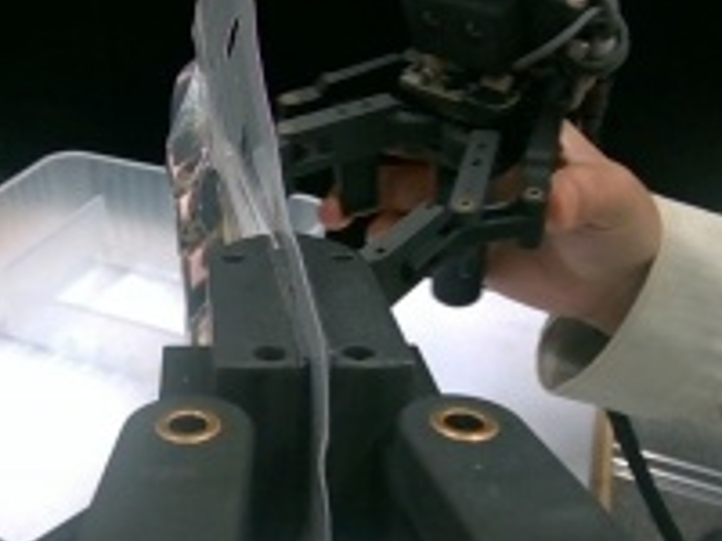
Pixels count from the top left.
Compare the depth of the surface at (5,517) and the surface at (597,153); which is closer to the camera?
A. the surface at (5,517) B. the surface at (597,153)
B. the surface at (597,153)
Pick the farther one: the surface at (59,441) or the surface at (698,351).
A. the surface at (698,351) B. the surface at (59,441)
B. the surface at (59,441)
Find out if the surface at (637,275) is farther than 90 centimetres from the camera
A. Yes B. No
B. No
